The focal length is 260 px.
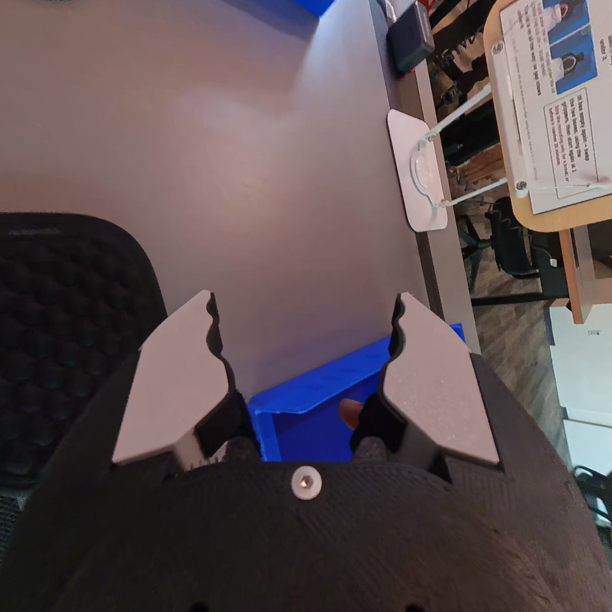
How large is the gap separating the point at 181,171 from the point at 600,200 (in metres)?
0.524

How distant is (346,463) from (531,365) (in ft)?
13.762

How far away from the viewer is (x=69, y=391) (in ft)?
0.571

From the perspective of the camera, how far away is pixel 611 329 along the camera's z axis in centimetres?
322.3

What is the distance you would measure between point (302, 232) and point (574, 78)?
402mm

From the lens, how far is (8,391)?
0.518 feet

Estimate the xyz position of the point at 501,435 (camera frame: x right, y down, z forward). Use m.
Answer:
(0.048, 0.032, 0.063)

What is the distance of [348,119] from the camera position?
0.403 meters

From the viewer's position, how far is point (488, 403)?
7.1 centimetres

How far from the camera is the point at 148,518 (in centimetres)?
4.5

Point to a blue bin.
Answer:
[314,407]

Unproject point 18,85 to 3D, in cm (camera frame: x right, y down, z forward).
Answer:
(-20.7, -15.9, 18.5)

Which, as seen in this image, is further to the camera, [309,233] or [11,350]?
[309,233]

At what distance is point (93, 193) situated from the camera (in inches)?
8.11

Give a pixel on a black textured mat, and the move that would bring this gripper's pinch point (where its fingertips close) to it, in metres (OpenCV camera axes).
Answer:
(66, 331), offset (-0.162, 0.026, 0.031)

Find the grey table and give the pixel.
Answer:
(231, 149)

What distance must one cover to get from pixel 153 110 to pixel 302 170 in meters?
0.170

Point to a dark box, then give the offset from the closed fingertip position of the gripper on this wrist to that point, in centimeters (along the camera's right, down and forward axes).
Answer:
(409, 41), offset (18.9, -47.2, 32.2)

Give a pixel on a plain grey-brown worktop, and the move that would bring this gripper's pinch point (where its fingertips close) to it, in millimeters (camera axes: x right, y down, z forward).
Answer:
(265, 165), offset (-47, -158, 160)

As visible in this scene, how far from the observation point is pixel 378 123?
0.452 meters

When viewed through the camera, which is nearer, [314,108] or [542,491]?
[542,491]

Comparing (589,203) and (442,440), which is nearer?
(442,440)
